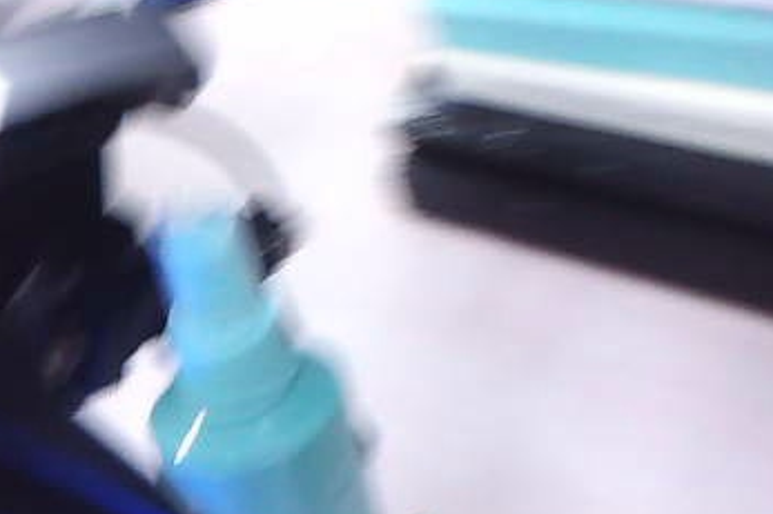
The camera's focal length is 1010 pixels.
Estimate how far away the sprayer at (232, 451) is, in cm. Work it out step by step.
Real span ~ 4.5 cm
Opposite edges: (165, 477), (350, 406)
Apparent span = sqrt((350 - 165)**2 + (477 - 406)**2) = 198 px
Distance from the camera = focal length * real span / apparent span = 1010 * 4.5 / 198 = 23.0 cm
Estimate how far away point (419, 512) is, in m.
0.361
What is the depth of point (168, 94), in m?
0.258
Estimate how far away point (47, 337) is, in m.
0.264
